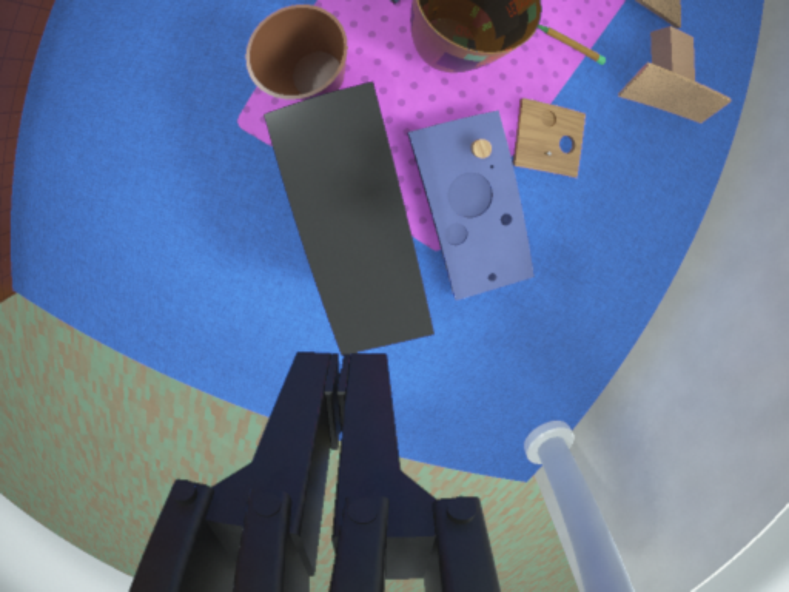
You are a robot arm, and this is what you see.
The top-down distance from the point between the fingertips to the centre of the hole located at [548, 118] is 0.233 m.
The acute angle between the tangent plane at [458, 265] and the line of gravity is 90 degrees.
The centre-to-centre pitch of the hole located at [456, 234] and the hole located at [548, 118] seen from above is 0.180 m.
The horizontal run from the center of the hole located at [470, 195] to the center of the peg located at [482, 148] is 0.054 m.
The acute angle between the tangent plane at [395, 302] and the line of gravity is 90 degrees.
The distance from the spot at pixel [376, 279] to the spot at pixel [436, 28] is 0.294 m.
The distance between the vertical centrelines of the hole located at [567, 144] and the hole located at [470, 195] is 0.141 m.
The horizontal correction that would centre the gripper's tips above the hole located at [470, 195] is 0.111 m.
